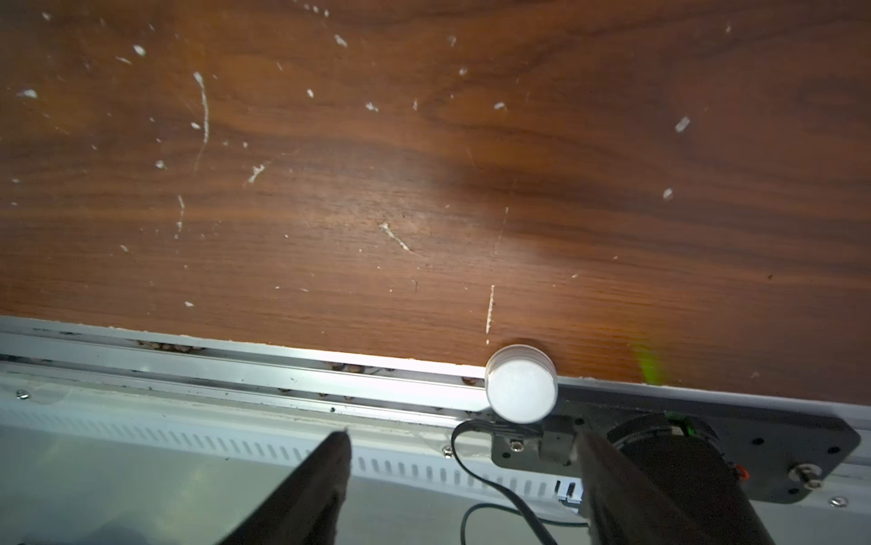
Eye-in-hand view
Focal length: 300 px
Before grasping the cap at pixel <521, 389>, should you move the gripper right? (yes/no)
Yes
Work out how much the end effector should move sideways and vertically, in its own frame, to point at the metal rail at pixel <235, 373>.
Left by 15.0 centimeters, down by 6.3 centimeters
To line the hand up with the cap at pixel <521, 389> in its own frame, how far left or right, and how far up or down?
Right by 3.9 centimeters, down by 4.2 centimeters
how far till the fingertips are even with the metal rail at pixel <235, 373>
9.6 centimeters
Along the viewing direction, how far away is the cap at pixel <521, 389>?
17.0 centimeters
